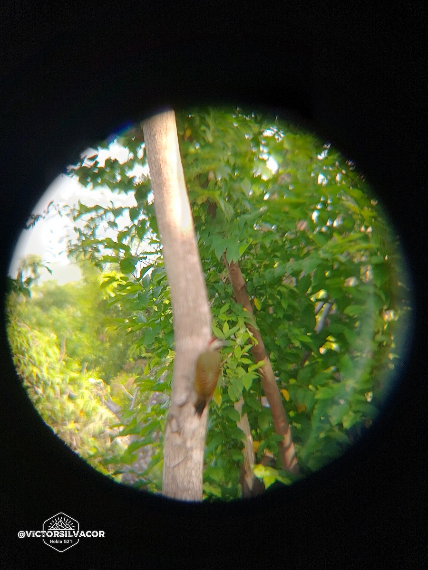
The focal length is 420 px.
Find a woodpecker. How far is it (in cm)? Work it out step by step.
Pixel: (207, 374)
Endpoints: (198, 415), (215, 338)
Span in the image = sqrt((215 - 198)**2 + (415 - 338)**2) = 79 px
Real span ~ 17.8 cm
Distance from the camera = focal length * real span / span in the image = 420 * 17.8 / 79 = 94.6 cm
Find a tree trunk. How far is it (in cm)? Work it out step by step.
Pixel: (182, 307)
Endpoints: (168, 110), (191, 498)
Span in the image = sqrt((191 - 168)**2 + (498 - 110)**2) = 389 px
Real span ~ 91.4 cm
Distance from the camera = focal length * real span / span in the image = 420 * 91.4 / 389 = 98.7 cm
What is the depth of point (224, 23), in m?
0.872
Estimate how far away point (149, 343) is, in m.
1.107
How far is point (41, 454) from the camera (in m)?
0.964
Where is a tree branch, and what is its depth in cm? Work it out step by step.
Pixel: (264, 371)
Endpoints: (223, 253), (295, 472)
Span in the image = sqrt((295 - 223)**2 + (472 - 253)**2) = 231 px
Real span ~ 60.3 cm
Distance from the camera = focal length * real span / span in the image = 420 * 60.3 / 231 = 109.6 cm
